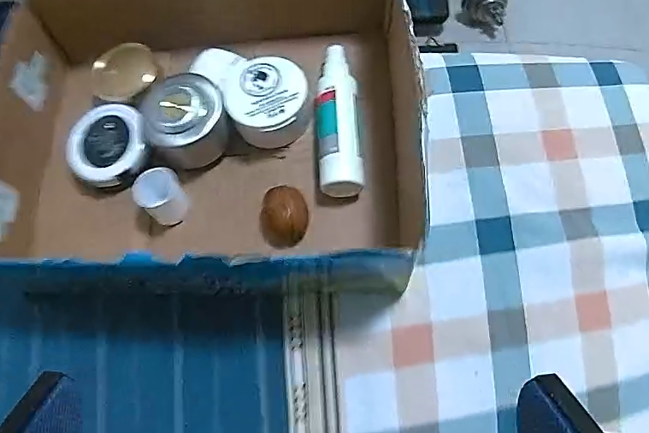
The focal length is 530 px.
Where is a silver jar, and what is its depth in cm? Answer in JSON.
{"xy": [185, 115], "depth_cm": 38.5}
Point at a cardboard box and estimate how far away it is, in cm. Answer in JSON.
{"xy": [19, 211], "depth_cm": 40.2}
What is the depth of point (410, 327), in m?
0.364
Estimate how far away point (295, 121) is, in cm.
39.4
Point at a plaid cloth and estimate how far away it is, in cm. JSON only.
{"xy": [560, 261], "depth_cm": 36.5}
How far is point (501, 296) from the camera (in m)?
0.363
